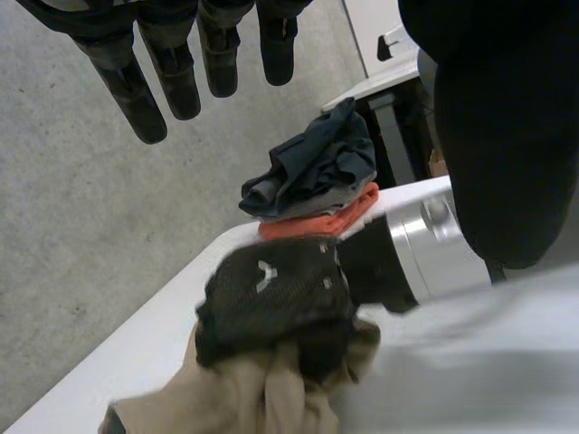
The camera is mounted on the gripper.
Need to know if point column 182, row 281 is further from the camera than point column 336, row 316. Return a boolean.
true
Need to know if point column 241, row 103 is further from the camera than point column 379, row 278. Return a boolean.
true
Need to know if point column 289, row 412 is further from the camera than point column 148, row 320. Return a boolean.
false
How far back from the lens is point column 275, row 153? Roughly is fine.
559 millimeters
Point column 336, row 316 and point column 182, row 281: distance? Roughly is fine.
597 millimeters
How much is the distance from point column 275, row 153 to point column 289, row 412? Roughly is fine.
413 millimeters
